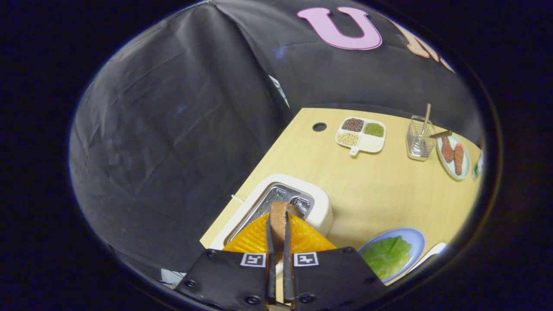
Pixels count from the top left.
What's the depth of the white toaster in this frame?

15.2 centimetres

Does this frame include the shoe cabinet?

no

In the actual world, the wooden table @ <367, 189> is how far from the point at <313, 134>?

29.4 centimetres

